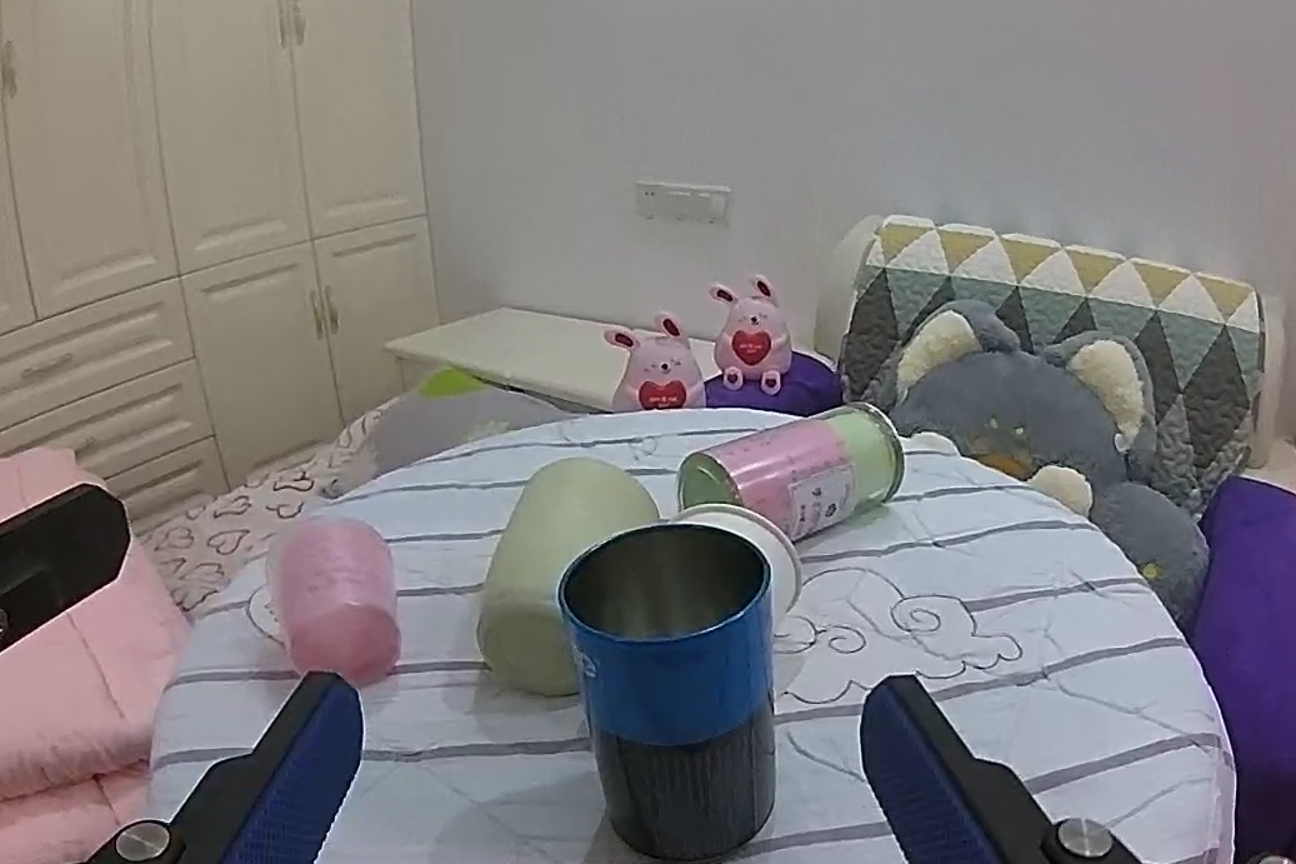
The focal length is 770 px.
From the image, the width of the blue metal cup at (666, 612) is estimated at 2.3 inches.
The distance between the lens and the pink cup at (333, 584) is 13.3 inches.
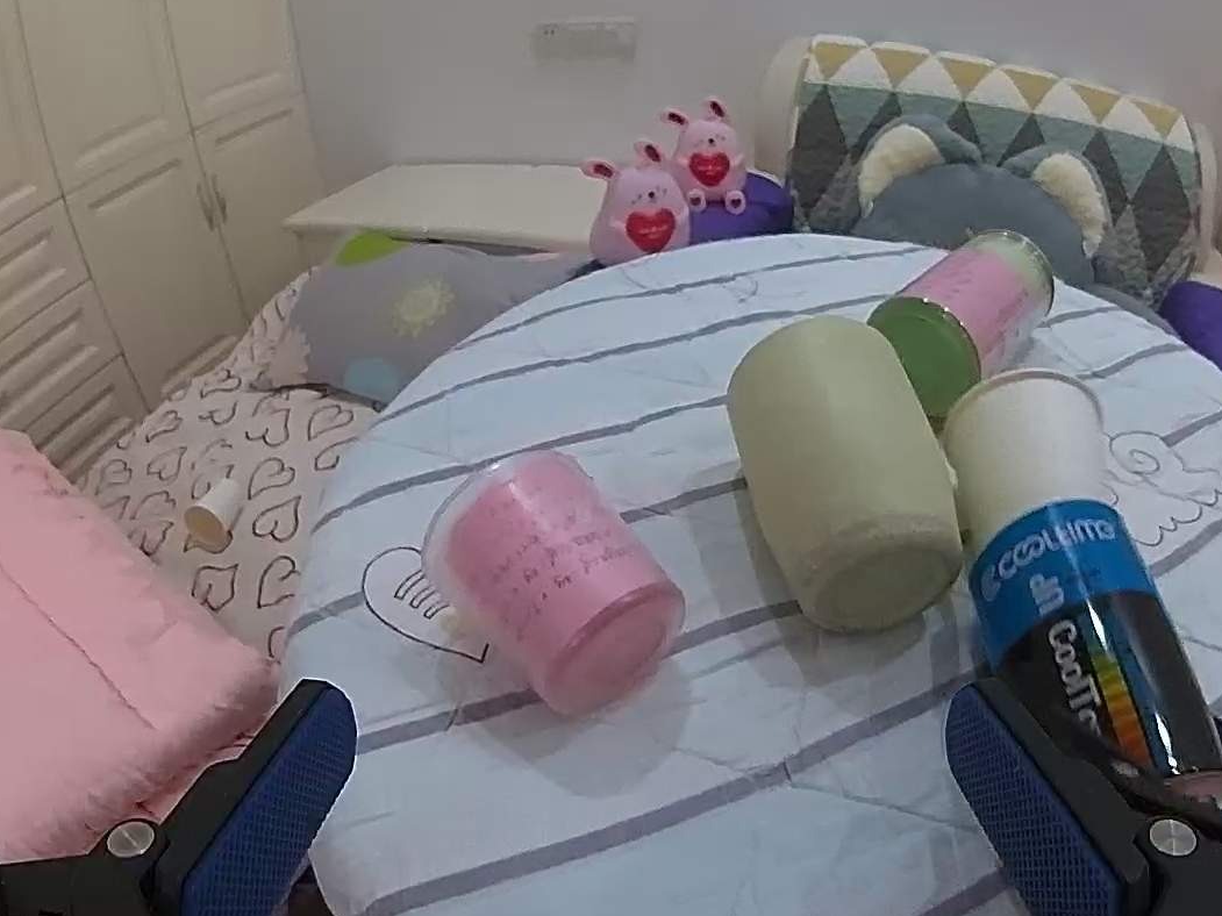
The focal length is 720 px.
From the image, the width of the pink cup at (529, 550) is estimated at 2.2 inches.
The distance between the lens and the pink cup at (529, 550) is 8.4 inches.
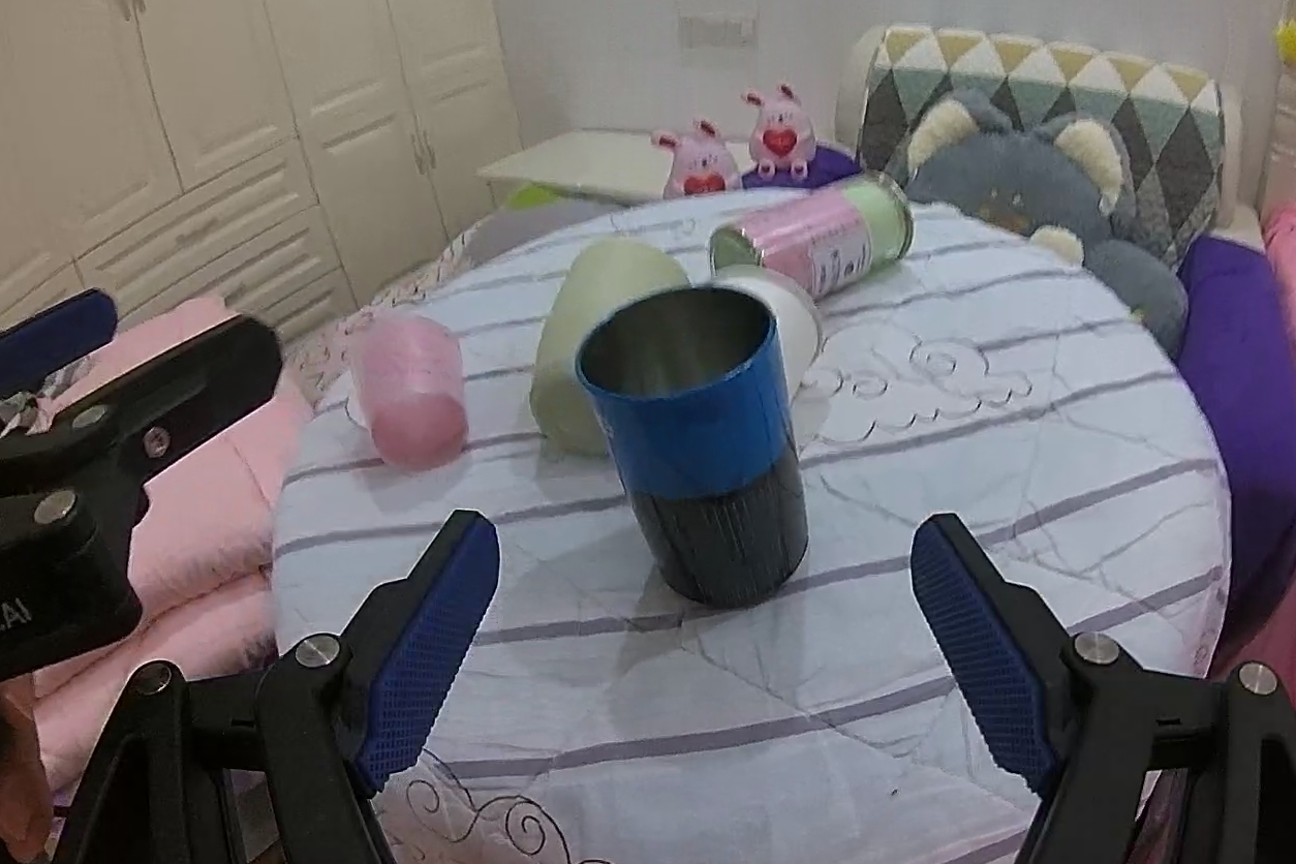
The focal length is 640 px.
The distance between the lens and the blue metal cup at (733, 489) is 7.8 inches.
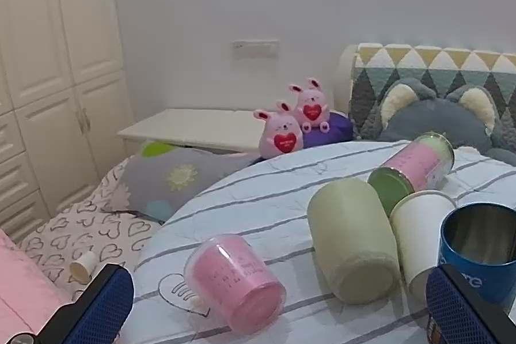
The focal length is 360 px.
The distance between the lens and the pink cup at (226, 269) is 10.6 inches.
